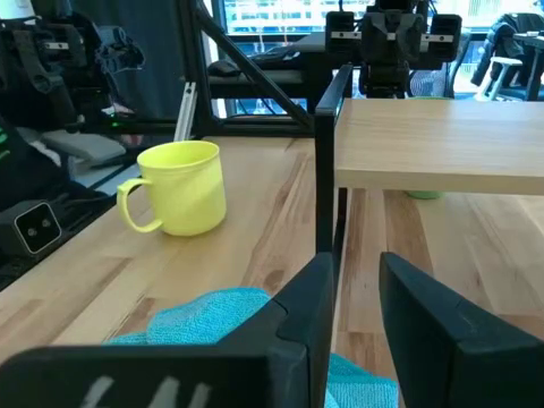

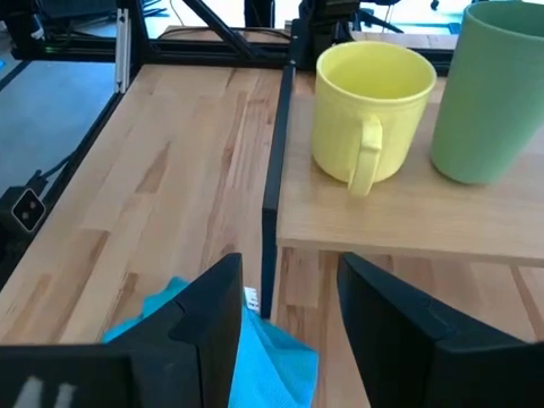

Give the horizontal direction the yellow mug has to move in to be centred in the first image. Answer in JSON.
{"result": "right"}
